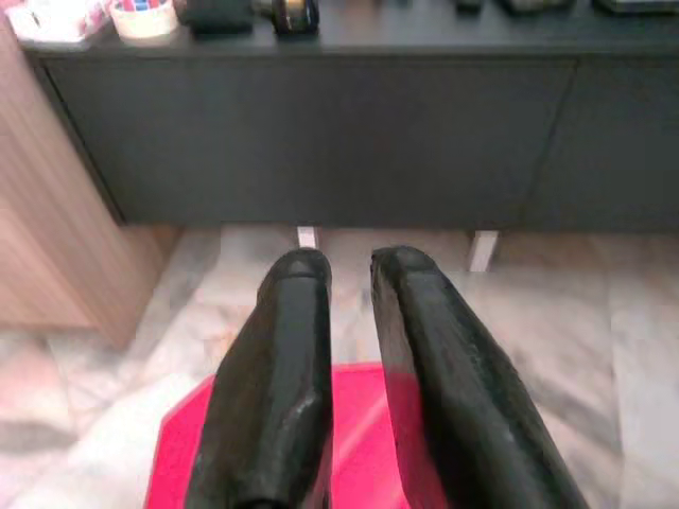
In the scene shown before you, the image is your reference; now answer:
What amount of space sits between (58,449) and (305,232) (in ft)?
2.004

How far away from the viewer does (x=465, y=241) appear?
3.583 ft

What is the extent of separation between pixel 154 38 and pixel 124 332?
0.577 meters

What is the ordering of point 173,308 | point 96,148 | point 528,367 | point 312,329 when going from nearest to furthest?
point 312,329, point 96,148, point 528,367, point 173,308

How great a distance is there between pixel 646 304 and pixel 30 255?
3.905 ft

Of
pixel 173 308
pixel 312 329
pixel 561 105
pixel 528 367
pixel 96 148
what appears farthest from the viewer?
pixel 173 308

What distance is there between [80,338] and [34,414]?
0.166 meters

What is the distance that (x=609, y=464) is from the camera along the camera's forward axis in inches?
28.52

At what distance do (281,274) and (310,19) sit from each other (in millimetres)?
634

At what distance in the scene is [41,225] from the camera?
66.8cm

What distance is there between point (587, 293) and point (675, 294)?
0.188 meters

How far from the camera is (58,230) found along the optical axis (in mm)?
704

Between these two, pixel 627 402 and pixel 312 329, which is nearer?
pixel 312 329

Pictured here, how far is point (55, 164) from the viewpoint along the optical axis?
2.272 ft

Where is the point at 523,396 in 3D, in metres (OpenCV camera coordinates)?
(0.027, 0.021, 0.063)

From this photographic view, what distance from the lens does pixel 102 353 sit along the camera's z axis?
0.905 metres

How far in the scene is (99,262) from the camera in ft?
2.646

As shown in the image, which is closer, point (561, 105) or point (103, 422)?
point (561, 105)

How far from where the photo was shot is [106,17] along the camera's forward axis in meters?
0.652

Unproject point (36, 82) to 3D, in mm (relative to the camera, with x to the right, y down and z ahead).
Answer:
(-453, -253, 647)

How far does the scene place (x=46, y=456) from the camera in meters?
0.765

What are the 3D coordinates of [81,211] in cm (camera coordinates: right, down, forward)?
(-45.1, -6.8, 75.4)

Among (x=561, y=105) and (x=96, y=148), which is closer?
(x=561, y=105)
